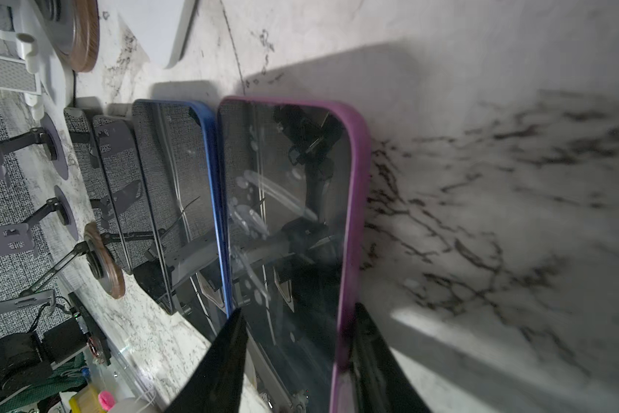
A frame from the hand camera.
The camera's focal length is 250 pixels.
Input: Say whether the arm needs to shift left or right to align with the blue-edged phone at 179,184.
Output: Left
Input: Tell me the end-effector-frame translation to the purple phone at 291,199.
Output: Right by 0.002 m, up by 0.045 m and forward by 0.010 m
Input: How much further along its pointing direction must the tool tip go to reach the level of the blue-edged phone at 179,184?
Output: 0.056 m
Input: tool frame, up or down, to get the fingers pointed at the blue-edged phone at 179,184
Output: Up
